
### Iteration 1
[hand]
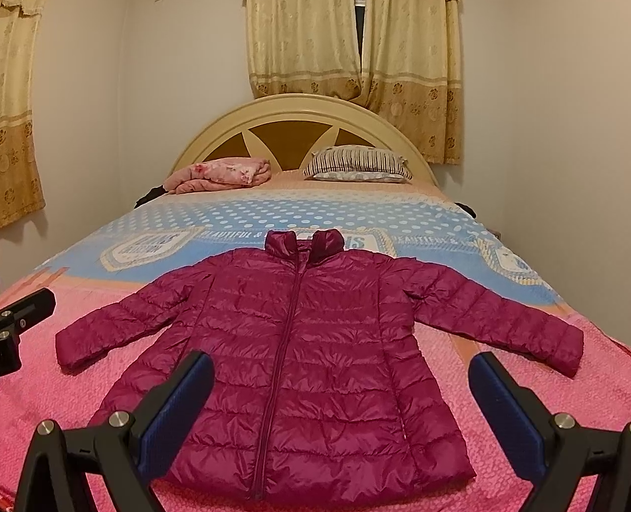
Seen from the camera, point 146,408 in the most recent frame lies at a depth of 0.07 meters.

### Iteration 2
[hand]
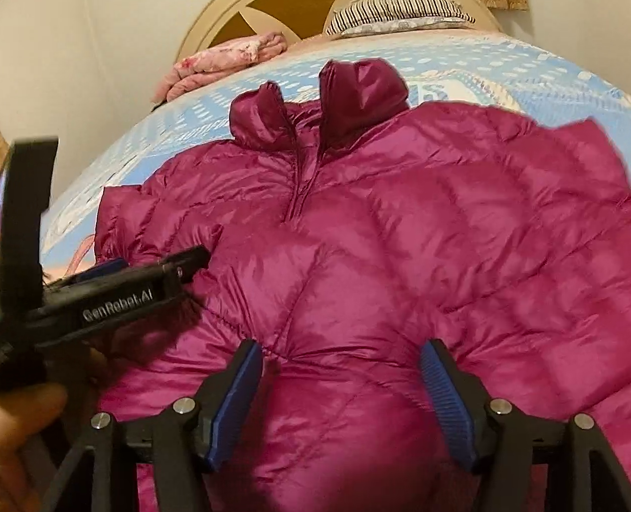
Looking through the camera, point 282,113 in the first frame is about 1.90 meters away.
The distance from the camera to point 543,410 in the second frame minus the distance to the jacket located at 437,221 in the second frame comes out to -0.07 meters.

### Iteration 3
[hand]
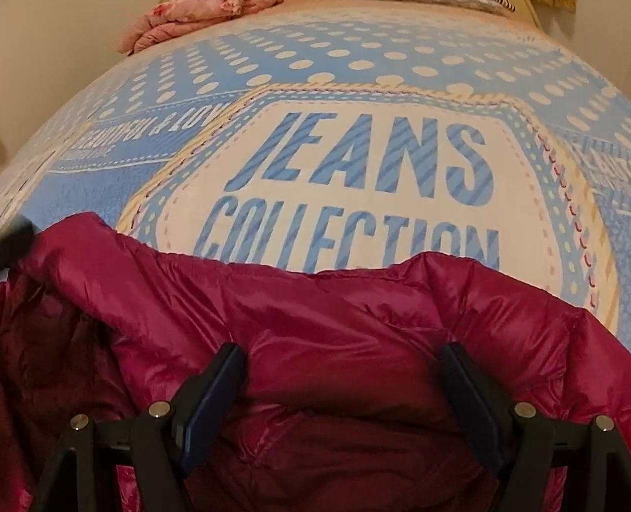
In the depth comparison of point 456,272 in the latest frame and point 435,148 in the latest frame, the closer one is point 456,272 in the latest frame.
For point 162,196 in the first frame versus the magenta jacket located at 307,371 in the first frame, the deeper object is point 162,196 in the first frame.
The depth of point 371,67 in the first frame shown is 1.72 meters.
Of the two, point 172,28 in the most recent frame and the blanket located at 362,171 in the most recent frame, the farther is point 172,28 in the most recent frame.
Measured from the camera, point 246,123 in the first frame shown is 1.94 meters away.
